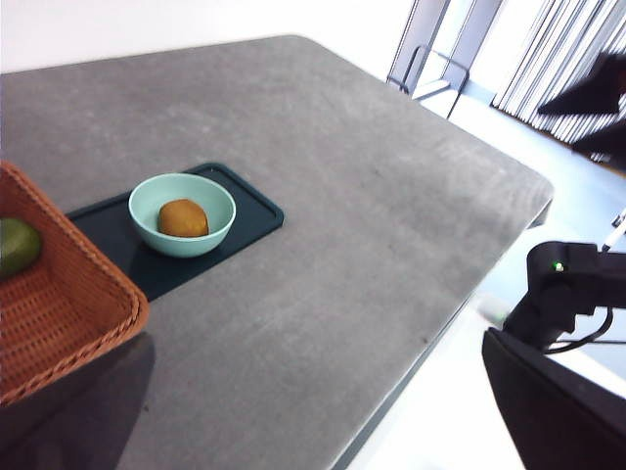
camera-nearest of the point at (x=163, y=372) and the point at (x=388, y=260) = The point at (x=163, y=372).
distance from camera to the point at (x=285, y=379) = 46.1cm.
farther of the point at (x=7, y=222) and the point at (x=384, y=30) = The point at (x=384, y=30).
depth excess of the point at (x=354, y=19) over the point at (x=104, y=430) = 126.9cm.
